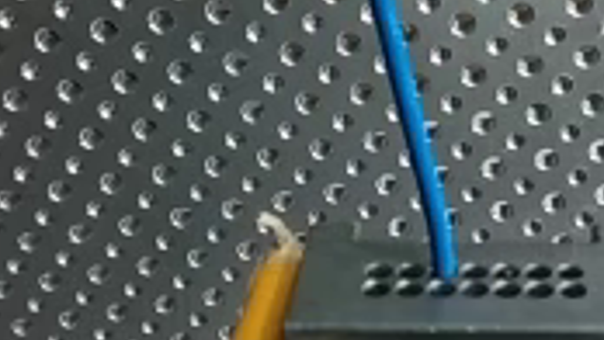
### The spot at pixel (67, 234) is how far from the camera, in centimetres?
42.1

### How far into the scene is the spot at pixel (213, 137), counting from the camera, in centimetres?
38.8

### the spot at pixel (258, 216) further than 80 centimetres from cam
no

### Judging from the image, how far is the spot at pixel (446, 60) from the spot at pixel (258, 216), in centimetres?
9.7

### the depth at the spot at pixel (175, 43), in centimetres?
36.8

